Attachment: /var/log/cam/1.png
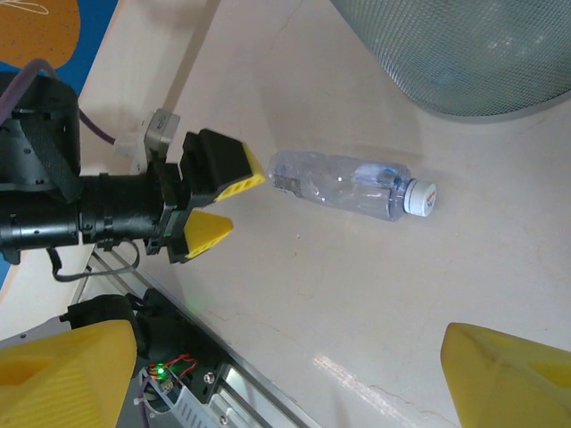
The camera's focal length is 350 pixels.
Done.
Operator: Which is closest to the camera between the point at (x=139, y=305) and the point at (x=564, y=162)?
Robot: the point at (x=564, y=162)
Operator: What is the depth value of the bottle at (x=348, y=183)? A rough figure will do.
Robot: 35 centimeters
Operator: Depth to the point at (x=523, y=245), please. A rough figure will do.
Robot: 29 centimeters
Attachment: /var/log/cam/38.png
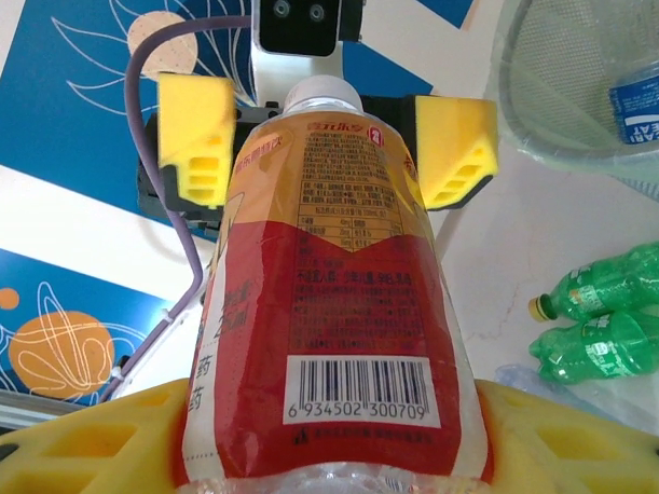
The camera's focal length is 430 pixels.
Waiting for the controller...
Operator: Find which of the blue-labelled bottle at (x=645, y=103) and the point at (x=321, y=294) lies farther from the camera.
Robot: the blue-labelled bottle at (x=645, y=103)
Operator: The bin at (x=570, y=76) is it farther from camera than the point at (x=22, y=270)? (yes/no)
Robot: no
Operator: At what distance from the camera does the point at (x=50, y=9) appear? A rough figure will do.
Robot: 59 centimeters
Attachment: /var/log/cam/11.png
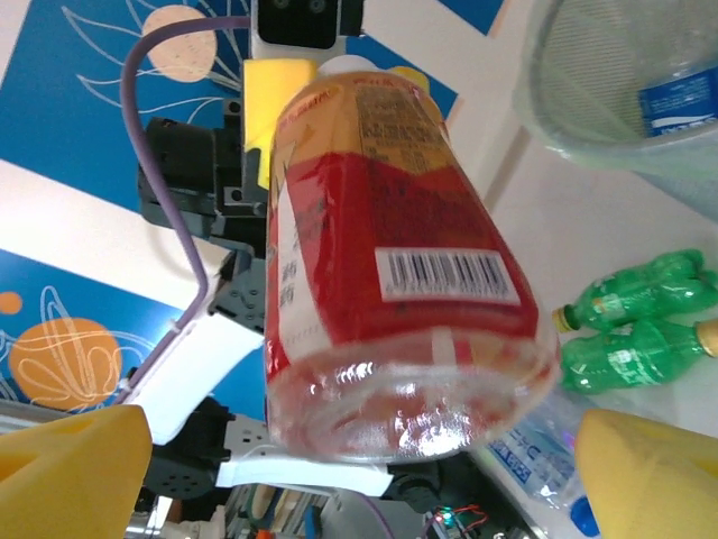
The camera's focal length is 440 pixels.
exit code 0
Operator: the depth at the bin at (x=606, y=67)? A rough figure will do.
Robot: 34 centimeters
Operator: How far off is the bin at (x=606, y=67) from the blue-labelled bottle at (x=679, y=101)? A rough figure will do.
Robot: 6 centimeters
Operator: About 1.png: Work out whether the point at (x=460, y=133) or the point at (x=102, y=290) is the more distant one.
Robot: the point at (x=102, y=290)
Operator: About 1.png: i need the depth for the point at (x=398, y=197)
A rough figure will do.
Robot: 32 centimeters
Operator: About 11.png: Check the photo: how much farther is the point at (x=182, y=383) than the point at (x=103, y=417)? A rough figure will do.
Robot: 31 centimeters
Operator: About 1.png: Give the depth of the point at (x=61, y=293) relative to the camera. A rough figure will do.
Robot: 67 centimeters
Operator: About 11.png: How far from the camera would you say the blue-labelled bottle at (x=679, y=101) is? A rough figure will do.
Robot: 31 centimeters
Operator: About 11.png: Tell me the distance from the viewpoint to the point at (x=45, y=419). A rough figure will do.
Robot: 71 centimeters
